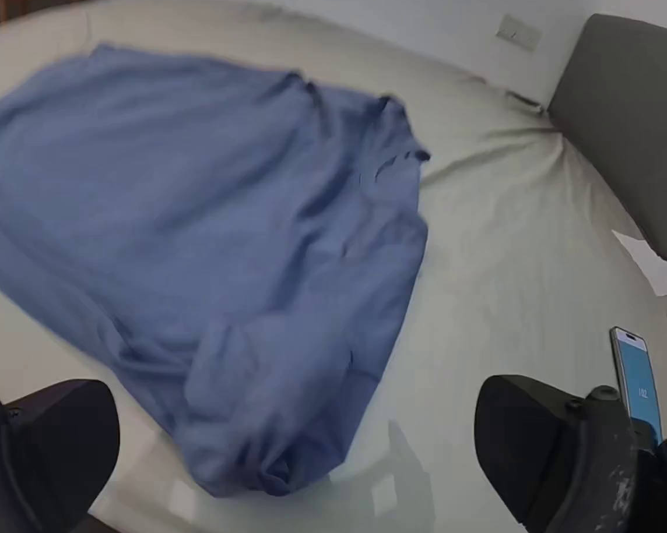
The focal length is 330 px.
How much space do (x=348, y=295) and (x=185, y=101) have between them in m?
0.347

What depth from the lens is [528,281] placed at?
0.327 m

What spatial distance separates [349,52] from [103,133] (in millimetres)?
743

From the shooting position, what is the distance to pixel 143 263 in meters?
0.214

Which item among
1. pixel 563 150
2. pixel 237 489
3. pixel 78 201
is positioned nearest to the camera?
pixel 237 489

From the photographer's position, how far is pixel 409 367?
22.8cm

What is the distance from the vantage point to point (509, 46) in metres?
1.017

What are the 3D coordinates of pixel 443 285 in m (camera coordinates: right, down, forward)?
(0.099, 0.018, 0.289)

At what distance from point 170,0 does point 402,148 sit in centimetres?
127.4

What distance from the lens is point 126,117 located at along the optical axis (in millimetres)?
320

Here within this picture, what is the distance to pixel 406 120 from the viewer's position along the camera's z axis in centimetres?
46.2

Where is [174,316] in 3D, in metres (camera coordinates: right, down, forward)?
(-0.102, 0.035, 0.197)

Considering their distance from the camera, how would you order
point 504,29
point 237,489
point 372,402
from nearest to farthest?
point 237,489 < point 372,402 < point 504,29

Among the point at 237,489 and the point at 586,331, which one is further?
the point at 586,331

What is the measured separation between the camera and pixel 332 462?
16.7 cm

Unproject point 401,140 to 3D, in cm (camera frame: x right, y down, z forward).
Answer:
(9.5, -16.9, 42.1)

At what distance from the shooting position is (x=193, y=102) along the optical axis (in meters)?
0.377

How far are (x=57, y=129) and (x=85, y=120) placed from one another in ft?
0.123

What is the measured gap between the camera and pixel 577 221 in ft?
1.546

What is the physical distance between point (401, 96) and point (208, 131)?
0.441 m

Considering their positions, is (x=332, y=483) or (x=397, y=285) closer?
(x=332, y=483)

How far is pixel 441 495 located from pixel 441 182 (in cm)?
35.3

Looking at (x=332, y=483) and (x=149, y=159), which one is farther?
(x=149, y=159)
